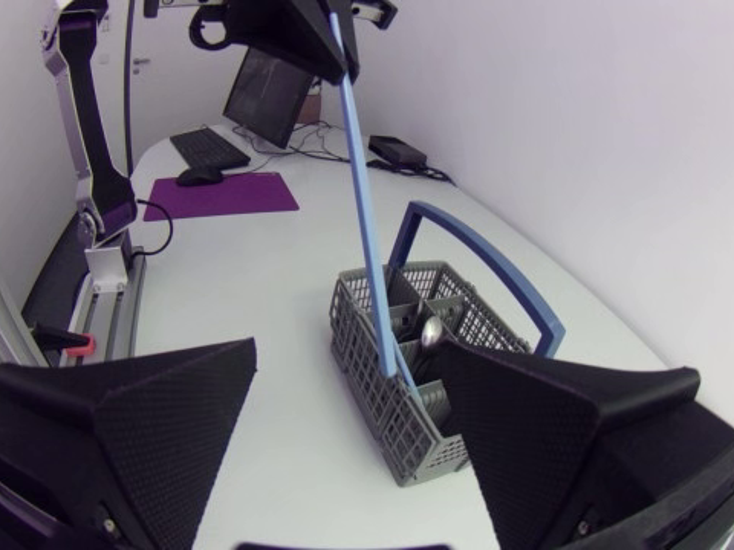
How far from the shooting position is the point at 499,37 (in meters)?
0.794

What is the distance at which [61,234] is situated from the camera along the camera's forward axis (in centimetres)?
163.2

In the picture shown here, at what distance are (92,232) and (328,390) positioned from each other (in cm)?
36.1

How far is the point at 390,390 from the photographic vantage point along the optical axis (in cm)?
29.2

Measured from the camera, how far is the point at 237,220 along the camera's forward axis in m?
0.676

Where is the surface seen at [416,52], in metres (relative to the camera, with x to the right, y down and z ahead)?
(0.205, -0.869, 1.155)

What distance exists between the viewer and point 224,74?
215.4 cm

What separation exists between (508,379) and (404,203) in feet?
2.799

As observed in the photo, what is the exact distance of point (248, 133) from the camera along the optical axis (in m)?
1.272

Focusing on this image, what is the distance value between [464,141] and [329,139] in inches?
22.38

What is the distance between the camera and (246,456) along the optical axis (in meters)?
0.301

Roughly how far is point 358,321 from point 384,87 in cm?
139.3

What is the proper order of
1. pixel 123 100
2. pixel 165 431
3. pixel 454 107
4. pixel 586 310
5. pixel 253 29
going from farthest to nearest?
pixel 123 100 → pixel 454 107 → pixel 586 310 → pixel 253 29 → pixel 165 431

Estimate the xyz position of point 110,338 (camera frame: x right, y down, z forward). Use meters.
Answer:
(-0.306, 0.081, 0.331)

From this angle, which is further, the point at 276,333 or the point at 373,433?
the point at 276,333

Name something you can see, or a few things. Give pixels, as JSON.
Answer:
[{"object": "handle", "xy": [366, 229]}, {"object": "basket", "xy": [389, 384]}]

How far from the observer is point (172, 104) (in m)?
2.166
